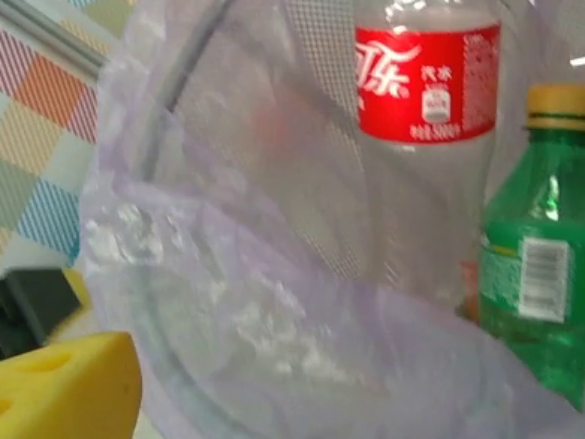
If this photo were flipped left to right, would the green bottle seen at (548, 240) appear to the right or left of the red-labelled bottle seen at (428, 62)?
Left.
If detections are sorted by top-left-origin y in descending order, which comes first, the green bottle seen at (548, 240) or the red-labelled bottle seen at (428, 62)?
The green bottle.
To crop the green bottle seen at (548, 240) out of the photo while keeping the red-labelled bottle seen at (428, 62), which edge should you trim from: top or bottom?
Bottom.
